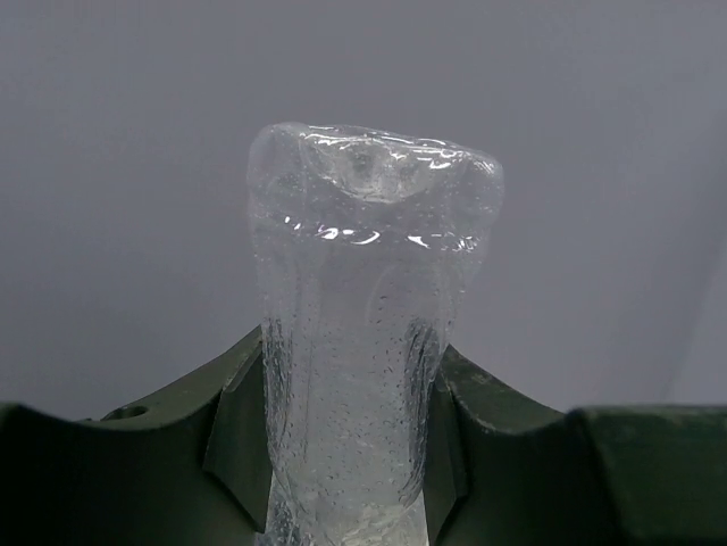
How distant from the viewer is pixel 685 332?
862mm

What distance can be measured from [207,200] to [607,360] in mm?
750

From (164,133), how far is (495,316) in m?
0.520

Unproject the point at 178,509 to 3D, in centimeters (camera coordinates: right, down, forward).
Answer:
(-2.8, 3.5, 6.7)

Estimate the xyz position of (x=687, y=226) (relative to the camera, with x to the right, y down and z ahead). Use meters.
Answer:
(0.529, -0.086, 0.725)

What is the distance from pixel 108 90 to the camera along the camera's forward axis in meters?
0.462

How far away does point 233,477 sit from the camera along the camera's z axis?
0.089 metres

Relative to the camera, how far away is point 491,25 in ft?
1.547

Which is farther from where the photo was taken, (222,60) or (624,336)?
(624,336)

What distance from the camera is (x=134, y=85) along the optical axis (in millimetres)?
467

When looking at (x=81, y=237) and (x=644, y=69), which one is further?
(x=644, y=69)

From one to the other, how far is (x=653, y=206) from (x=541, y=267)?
0.204 meters

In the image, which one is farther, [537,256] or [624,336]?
[624,336]

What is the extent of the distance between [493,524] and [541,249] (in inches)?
25.25

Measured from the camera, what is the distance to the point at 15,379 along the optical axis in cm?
54.0

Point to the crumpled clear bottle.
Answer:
[364,319]

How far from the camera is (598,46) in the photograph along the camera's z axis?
52.0cm

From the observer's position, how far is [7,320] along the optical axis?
0.513m
